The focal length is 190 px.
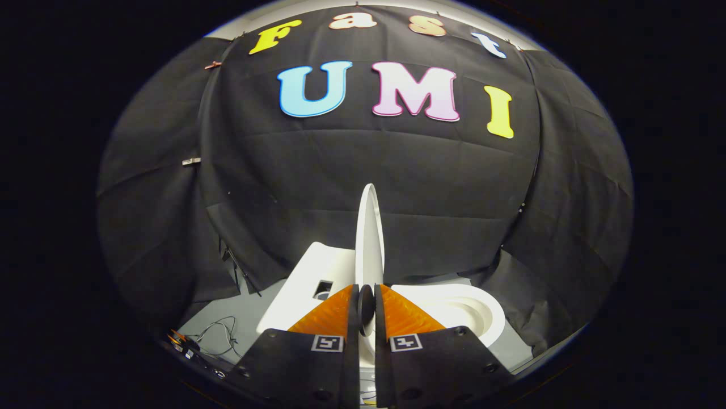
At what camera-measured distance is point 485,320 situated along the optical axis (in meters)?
0.418

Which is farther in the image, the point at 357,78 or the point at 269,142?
the point at 269,142

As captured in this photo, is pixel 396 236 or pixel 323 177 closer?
pixel 323 177

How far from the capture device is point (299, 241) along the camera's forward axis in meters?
0.887

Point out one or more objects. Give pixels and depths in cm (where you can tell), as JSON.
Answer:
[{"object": "white toilet lid", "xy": [369, 238]}, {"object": "tank", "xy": [309, 278], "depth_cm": 40.1}, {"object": "open toilet bowl", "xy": [471, 309], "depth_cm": 47.5}, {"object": "grey floor", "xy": [249, 313], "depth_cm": 72.4}]

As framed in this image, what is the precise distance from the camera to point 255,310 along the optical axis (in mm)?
756

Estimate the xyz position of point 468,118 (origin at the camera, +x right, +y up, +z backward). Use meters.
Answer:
(0.424, 0.452, -0.603)

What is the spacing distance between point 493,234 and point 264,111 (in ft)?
4.370

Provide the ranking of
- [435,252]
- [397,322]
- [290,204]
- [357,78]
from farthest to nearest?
[435,252], [290,204], [357,78], [397,322]

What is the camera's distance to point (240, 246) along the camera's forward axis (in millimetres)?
830

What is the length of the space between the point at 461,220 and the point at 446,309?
486 millimetres

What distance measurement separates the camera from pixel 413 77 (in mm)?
542

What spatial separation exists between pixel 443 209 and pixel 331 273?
0.581 metres

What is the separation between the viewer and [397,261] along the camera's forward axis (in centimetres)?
91.6

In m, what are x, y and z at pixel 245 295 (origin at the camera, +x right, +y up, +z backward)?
(-0.739, -0.575, -0.838)

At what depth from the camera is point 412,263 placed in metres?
0.921

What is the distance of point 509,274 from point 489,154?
2.755 feet

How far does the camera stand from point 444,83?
0.541 m
